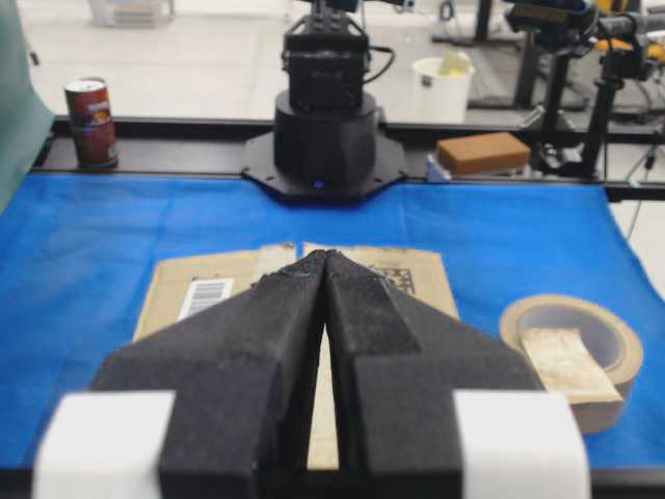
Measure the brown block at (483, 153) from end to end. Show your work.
Real size ≈ 11.2 cm
Edges: (438, 159), (529, 149)
Apparent size = √((529 − 438)² + (159 − 149)²) = 92 px
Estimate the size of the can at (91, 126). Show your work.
Real size ≈ 11.2 cm
Edges: (84, 79), (99, 169)
Apparent size = √((99 − 84)² + (169 − 79)²) = 91 px
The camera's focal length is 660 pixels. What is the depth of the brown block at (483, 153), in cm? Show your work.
Depth = focal length × real size / apparent size = 660 × 11.2 / 92 = 80.3 cm
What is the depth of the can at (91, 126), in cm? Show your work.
Depth = focal length × real size / apparent size = 660 × 11.2 / 91 = 81.2 cm
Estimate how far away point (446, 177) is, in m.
0.786
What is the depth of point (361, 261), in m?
0.474
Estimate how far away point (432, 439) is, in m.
0.063
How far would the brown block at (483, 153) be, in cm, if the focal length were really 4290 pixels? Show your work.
Depth = focal length × real size / apparent size = 4290 × 11.2 / 92 = 522.3 cm
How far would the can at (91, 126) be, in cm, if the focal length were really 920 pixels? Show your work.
Depth = focal length × real size / apparent size = 920 × 11.2 / 91 = 113.2 cm
